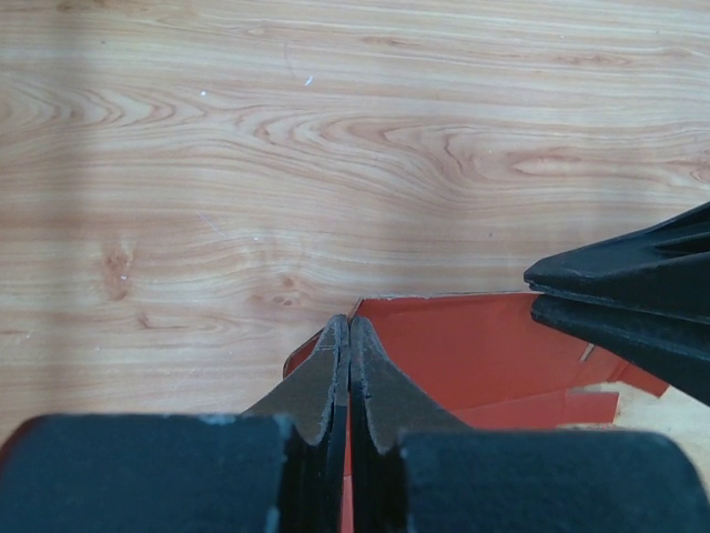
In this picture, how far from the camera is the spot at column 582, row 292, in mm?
The camera is 149 millimetres from the spot at column 582, row 292.
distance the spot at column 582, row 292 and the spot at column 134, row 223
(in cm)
That's roughly 22.6 centimetres.
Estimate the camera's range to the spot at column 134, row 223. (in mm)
Around 263 millimetres.
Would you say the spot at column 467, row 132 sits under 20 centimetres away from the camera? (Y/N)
N
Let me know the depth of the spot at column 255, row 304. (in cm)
Around 26.0 centimetres.
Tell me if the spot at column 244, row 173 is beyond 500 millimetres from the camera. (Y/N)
N
